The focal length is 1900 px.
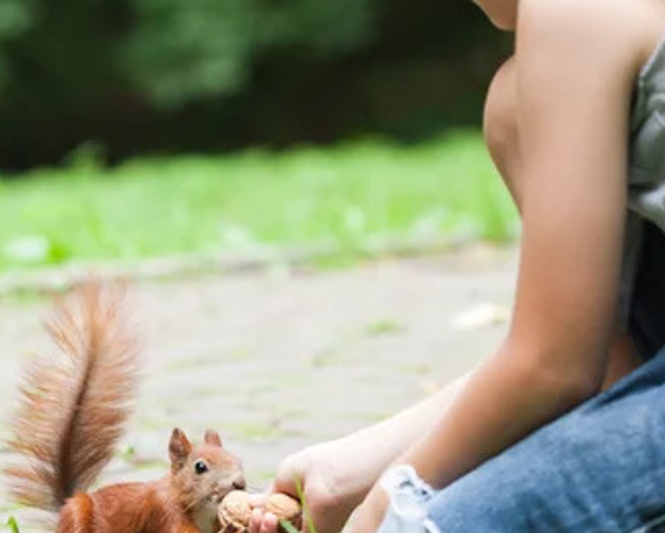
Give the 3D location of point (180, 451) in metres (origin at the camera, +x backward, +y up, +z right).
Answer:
(-2.74, -0.27, -0.22)

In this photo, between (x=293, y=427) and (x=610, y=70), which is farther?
(x=293, y=427)

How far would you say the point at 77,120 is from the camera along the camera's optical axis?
1794 cm

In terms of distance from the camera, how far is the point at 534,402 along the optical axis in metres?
2.17

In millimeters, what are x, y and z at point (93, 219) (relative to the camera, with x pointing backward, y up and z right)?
(-8041, 199, -1006)

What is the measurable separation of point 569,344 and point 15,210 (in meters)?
7.64

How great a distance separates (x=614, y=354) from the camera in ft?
8.18

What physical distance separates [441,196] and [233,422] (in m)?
4.86

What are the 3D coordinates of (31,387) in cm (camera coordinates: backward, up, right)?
(-296, -19, -47)

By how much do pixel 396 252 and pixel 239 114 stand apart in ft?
33.0

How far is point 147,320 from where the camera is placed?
6.10m

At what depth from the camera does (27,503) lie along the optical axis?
289cm

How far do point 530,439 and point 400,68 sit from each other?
50.0 ft

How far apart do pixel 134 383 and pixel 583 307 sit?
39.6 inches

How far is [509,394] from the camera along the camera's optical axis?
217 cm

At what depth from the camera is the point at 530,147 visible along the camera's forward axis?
2.11 m

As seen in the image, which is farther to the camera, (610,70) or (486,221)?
(486,221)

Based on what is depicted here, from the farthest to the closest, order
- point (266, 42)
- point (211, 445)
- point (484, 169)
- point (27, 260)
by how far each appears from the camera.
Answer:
point (266, 42) > point (484, 169) > point (27, 260) > point (211, 445)

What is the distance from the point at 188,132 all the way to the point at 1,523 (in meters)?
14.2

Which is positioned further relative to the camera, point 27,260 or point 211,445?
point 27,260

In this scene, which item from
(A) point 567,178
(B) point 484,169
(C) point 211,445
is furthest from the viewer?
(B) point 484,169

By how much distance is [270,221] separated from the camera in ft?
28.6

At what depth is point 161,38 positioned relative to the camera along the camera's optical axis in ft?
52.7
